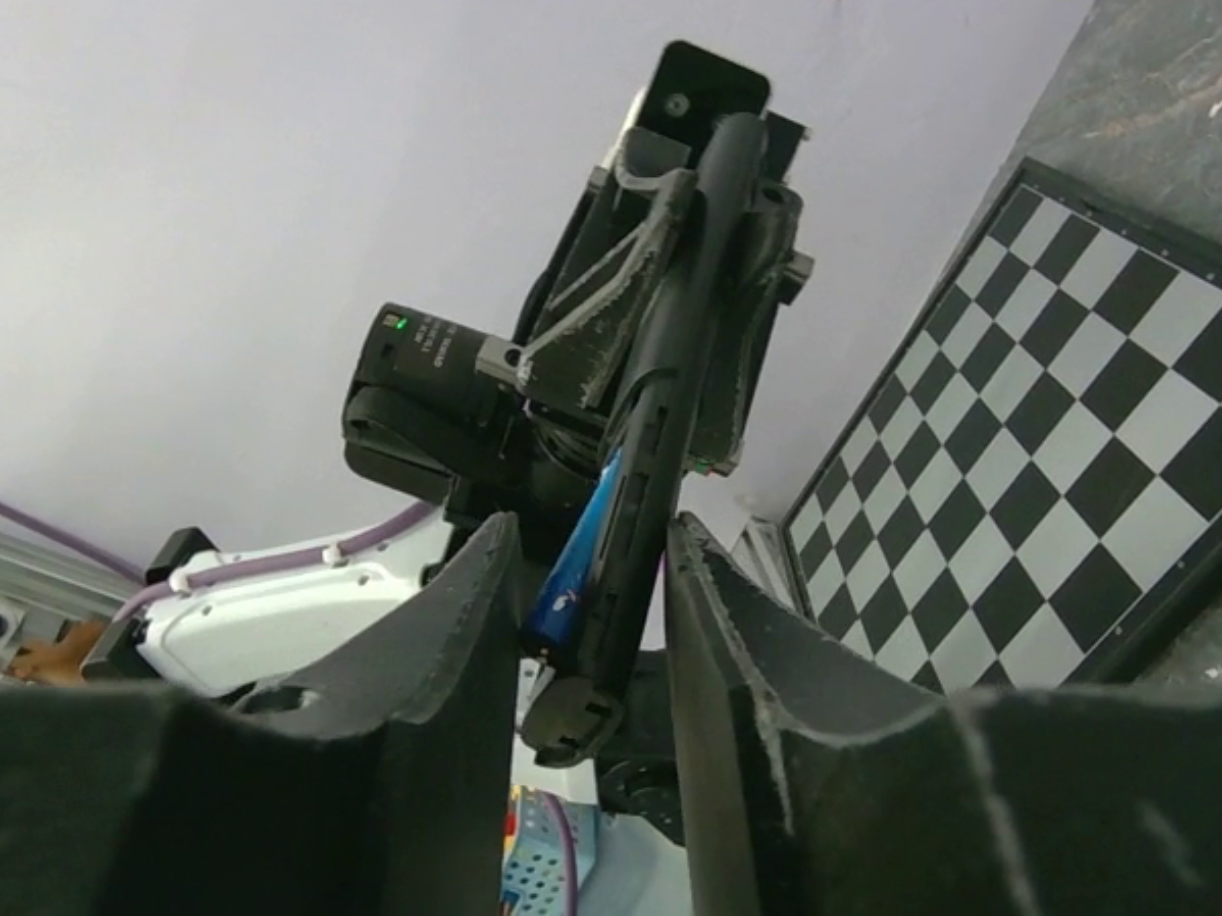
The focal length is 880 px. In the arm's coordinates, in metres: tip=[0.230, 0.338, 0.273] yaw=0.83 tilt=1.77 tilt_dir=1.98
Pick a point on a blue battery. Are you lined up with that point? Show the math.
Blue battery: pixel (578, 545)
Spot straight below the gripper: (594, 528)
Gap right in the picture: about 0.000 m
Gap up in the picture: about -0.007 m
Picture right, in the arm's axes = (cos(yaw), sin(yaw)) = (cos(0.83), sin(0.83)) = (0.675, 0.738)
Picture up, in the arm's axes = (-sin(yaw), cos(yaw)) = (-0.738, 0.675)
Move = gap right * picture right + gap up * picture up = 0.000 * (0.675, 0.738) + (-0.007) * (-0.738, 0.675) = (0.005, -0.005) m
Goal = tip + move = (0.230, 0.338) + (0.005, -0.005) = (0.235, 0.333) m
Length of the move = sqrt(0.005^2 + (-0.005)^2) = 0.007 m
Lined up (within 0.02 m)? 0.007 < 0.02, so yes
